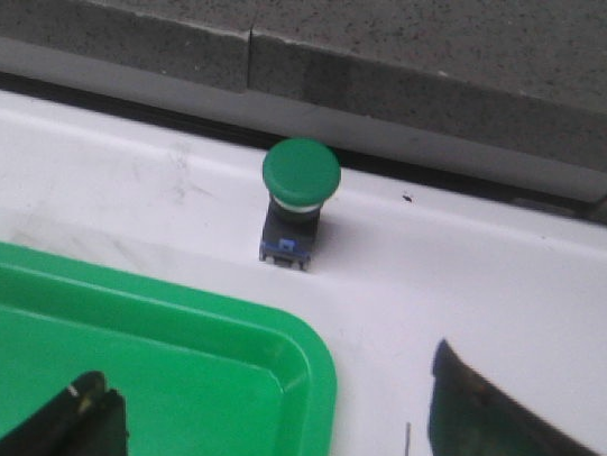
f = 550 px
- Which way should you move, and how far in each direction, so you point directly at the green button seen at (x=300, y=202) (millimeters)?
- right by 14 mm, then up by 3 mm
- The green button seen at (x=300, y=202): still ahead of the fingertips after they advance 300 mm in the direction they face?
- no
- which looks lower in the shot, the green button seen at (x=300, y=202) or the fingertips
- the fingertips
